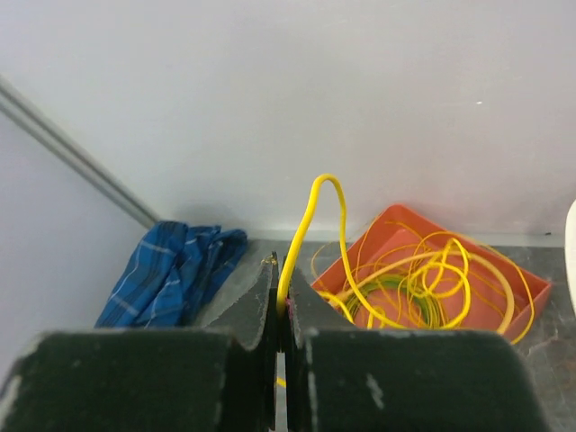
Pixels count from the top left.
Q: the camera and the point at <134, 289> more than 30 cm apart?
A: yes
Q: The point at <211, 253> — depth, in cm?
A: approximately 57.7 cm
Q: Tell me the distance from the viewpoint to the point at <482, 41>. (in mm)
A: approximately 285 mm
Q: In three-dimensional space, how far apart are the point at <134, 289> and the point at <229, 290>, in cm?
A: approximately 15.4 cm
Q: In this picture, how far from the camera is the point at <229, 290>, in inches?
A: approximately 22.7 in
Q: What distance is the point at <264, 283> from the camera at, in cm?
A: approximately 11.1 cm
